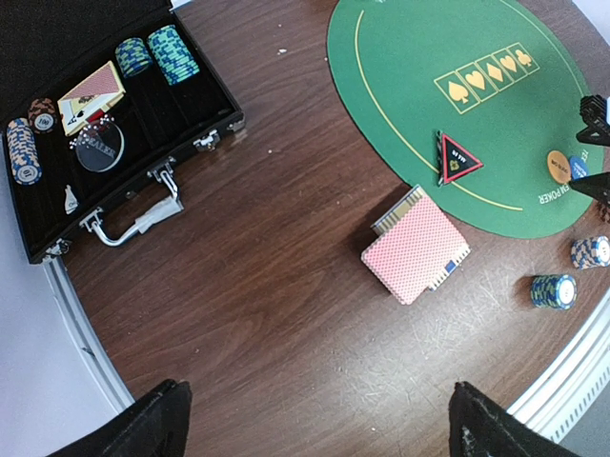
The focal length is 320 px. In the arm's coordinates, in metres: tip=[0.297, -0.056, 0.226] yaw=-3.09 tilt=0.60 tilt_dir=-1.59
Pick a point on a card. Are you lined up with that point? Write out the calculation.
Card: at (91, 95)
Going straight down, the gripper lands at: (305, 329)
Gap right in the image ~ -0.268 m
Gap up in the image ~ 0.257 m
Image right, in the arm's axes = (cos(yaw), sin(yaw)) = (cos(-3.09), sin(-3.09)) = (-0.999, -0.052)
Image up, in the arm's axes = (-sin(yaw), cos(yaw)) = (0.052, -0.999)
Move = gap right * image right + gap up * image up = -0.268 * (-0.999, -0.052) + 0.257 * (0.052, -0.999) = (0.281, -0.243) m
New position = tip + move = (0.297, -0.056) + (0.281, -0.243) = (0.578, -0.299) m
Length of the move = sqrt(0.281**2 + (-0.243)**2) = 0.371 m
Lined up (within 0.02 m)? 0.371 >= 0.02, so no
